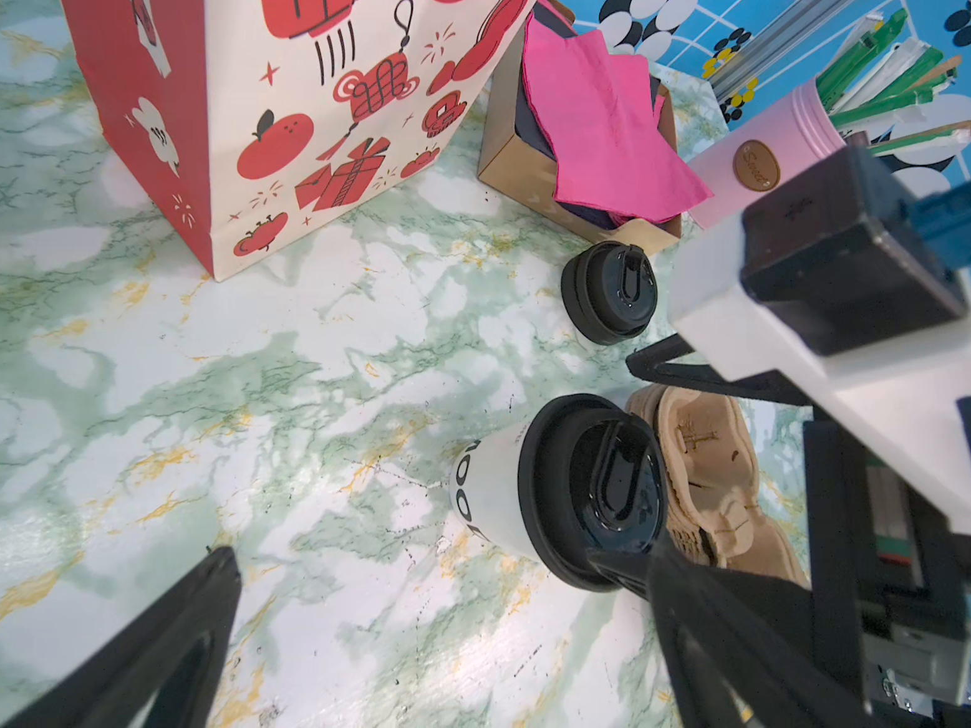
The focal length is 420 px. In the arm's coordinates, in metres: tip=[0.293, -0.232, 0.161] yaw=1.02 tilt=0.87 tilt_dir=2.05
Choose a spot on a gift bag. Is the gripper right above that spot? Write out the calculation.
Gift bag: pixel (280, 95)
Spot straight below the gripper: (285, 495)
Gap right in the picture ≈ -0.037 m
Gap up in the picture ≈ 0.126 m
Picture right, in the arm's axes = (cos(yaw), sin(yaw)) = (cos(1.02), sin(1.02)) = (0.523, 0.852)
Picture up, in the arm's axes = (-sin(yaw), cos(yaw)) = (-0.852, 0.523)
Move = gap right · picture right + gap up · picture up = -0.037 · (0.523, 0.852) + 0.126 · (-0.852, 0.523) = (-0.127, 0.034) m
Target = tip + move = (0.293, -0.232) + (-0.127, 0.034) = (0.166, -0.198) m
Length of the move = √((-0.127)² + 0.034²) = 0.131 m
Lined up (within 0.02 m)? 0.131 ≥ 0.02, so no
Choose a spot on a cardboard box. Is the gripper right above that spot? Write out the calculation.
Cardboard box: pixel (517, 171)
Spot straight below the gripper: (285, 495)
Gap right in the picture ≈ 0.144 m
Gap up in the picture ≈ 0.209 m
Picture right, in the arm's axes = (cos(yaw), sin(yaw)) = (cos(1.02), sin(1.02)) = (0.523, 0.852)
Picture up, in the arm's axes = (-sin(yaw), cos(yaw)) = (-0.852, 0.523)
Move = gap right · picture right + gap up · picture up = 0.144 · (0.523, 0.852) + 0.209 · (-0.852, 0.523) = (-0.103, 0.232) m
Target = tip + move = (0.293, -0.232) + (-0.103, 0.232) = (0.190, 0.000) m
Length of the move = √((-0.103)² + 0.232²) = 0.254 m
Lined up (within 0.02 m)? 0.254 ≥ 0.02, so no
